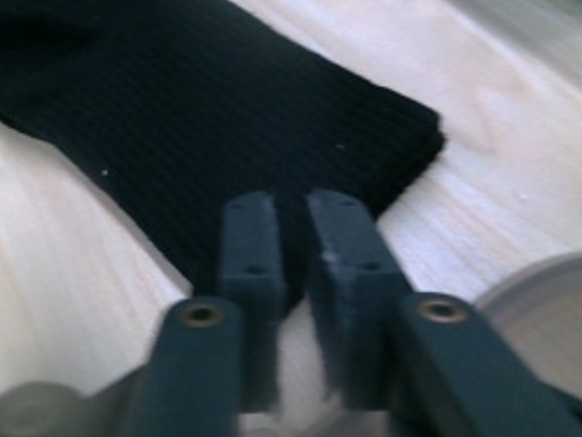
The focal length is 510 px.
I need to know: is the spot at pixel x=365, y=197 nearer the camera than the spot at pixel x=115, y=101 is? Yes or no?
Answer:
yes
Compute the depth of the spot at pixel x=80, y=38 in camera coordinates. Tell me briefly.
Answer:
Roughly 0.168 m from the viewpoint.
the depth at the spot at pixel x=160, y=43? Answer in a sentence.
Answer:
It's roughly 0.160 m from the lens.
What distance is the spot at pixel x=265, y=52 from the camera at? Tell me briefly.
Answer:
Roughly 0.147 m.
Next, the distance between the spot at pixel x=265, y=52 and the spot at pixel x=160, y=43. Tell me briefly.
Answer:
Estimated: 0.039 m.
